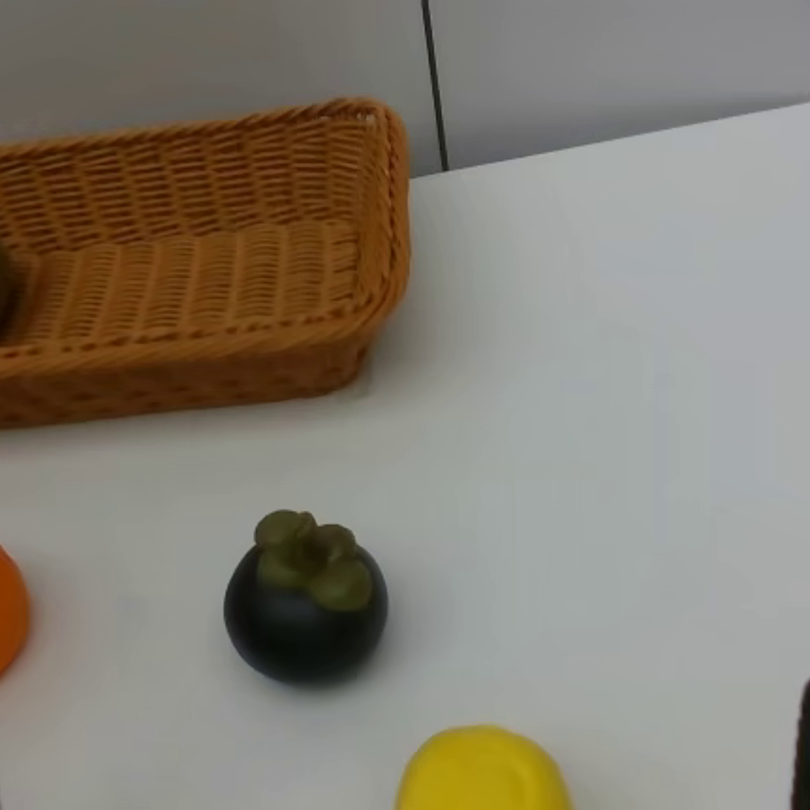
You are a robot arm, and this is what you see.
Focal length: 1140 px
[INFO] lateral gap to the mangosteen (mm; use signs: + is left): 15
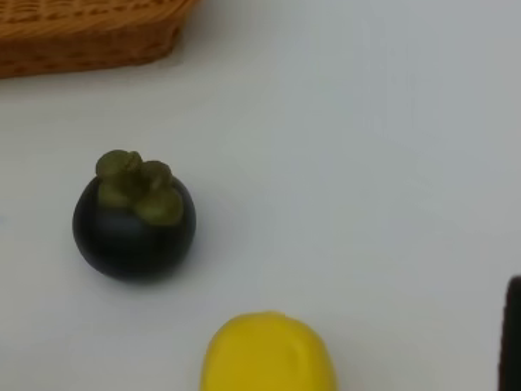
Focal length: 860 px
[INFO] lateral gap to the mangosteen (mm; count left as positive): 13
